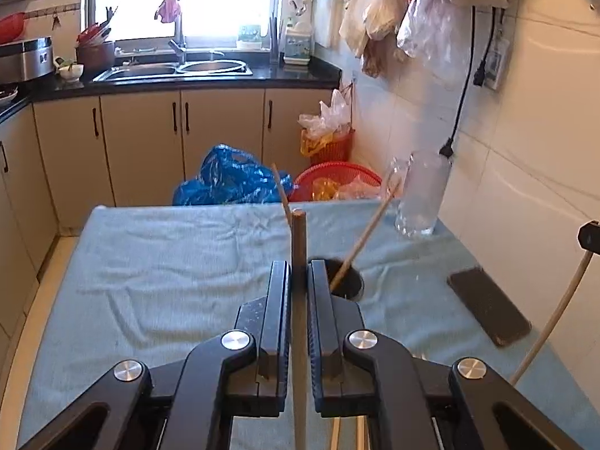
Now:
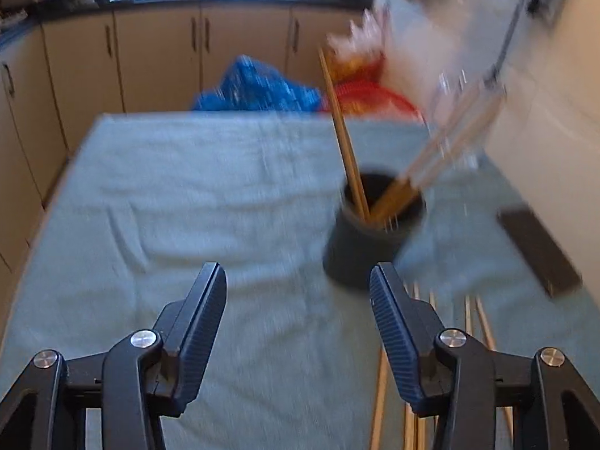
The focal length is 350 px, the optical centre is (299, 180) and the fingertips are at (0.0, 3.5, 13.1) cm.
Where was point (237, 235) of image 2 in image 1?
[216, 313]
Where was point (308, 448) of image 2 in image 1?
out of view
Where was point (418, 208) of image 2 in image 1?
[358, 284]
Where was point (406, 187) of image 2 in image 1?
[346, 270]
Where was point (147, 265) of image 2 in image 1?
[143, 339]
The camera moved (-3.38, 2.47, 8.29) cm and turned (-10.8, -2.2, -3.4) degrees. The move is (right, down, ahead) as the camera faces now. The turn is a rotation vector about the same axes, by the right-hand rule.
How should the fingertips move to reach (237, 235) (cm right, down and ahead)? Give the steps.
Same point in image 1: (216, 313)
Lens distortion: small
With the camera's turn undone = (216, 313) rotated by (10.8, 2.2, 3.4) degrees = (228, 237)
Parallax in x = 228 - 237 = -9 px, too small to triangulate
Estimated depth: about 38.2 cm
Right of the camera: about -6.9 cm
Down from the camera: about 6.2 cm
From the fingertips = (right, down, depth) - fingertips = (-6.9, 6.2, 38.2) - (0.0, 3.5, 13.1) = (-6.9, 2.7, 25.1) cm
Would the fingertips close on that exact spot? no
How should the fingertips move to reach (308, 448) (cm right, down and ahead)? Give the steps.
Same point in image 1: out of view, so can't triangulate
Estimated depth: about 21.1 cm
Right of the camera: about 0.7 cm
Down from the camera: about 20.7 cm
From the fingertips = (right, down, depth) - fingertips = (0.7, 20.7, 21.1) - (0.0, 3.5, 13.1) = (0.7, 17.2, 8.0) cm
Would the fingertips close on that exact spot? no
